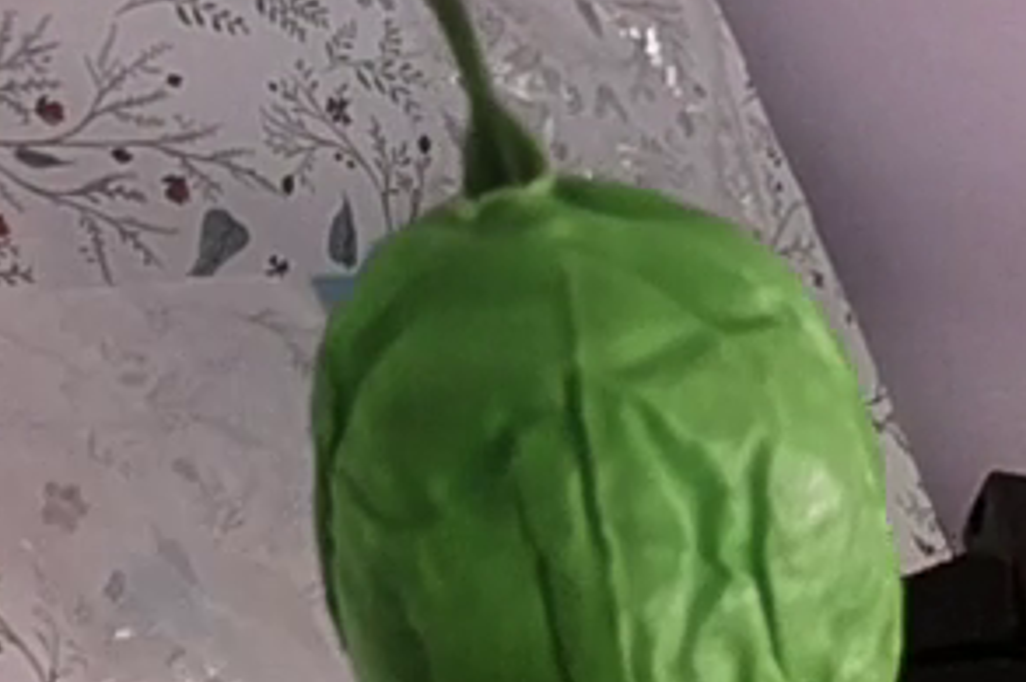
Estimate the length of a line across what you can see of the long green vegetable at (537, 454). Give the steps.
Physical size ≈ 3.7 cm
Edges: (316, 454), (877, 454)
Apparent size = 877 − 316 = 561 px
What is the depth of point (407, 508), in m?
0.069
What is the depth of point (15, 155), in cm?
36.5
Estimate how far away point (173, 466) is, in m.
0.368
